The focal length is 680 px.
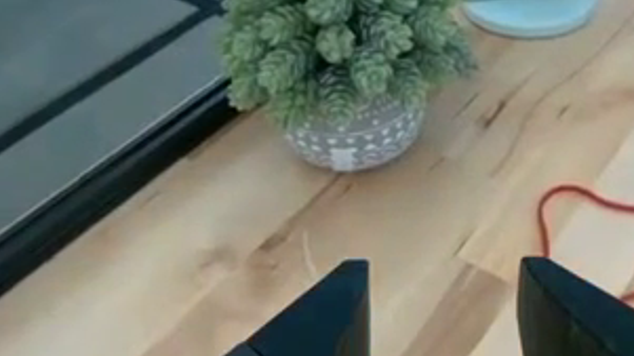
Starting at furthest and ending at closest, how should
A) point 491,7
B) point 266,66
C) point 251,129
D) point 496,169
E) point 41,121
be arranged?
point 41,121, point 491,7, point 251,129, point 496,169, point 266,66

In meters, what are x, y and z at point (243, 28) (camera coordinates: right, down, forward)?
(-0.037, -0.077, 0.355)

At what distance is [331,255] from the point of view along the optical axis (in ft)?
1.215

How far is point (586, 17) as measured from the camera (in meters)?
0.489

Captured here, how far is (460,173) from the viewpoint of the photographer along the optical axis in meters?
0.399

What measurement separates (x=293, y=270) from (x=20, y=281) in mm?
152

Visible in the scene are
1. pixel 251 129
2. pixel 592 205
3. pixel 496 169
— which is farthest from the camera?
pixel 251 129

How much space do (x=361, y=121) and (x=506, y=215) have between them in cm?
9.6

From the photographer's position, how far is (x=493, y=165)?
400 millimetres

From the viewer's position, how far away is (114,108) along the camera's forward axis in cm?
192.9

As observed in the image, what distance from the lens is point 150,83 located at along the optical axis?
6.533 ft

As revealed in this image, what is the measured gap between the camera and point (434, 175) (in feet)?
1.319

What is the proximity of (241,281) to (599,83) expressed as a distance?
26.7 cm

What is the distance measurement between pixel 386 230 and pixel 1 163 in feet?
5.504

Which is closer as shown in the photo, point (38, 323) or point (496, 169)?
point (38, 323)

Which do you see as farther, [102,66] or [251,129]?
[102,66]

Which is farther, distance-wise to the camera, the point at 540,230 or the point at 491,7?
the point at 491,7

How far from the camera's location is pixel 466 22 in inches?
20.23

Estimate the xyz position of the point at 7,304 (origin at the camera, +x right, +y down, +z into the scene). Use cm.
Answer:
(-16.4, 6.8, 38.2)

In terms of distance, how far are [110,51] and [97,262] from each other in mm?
1871

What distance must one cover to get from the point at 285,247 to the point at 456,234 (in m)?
0.094

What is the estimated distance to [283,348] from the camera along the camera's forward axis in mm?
74

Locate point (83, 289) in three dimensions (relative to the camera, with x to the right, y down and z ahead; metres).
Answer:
(-0.124, 0.060, 0.381)
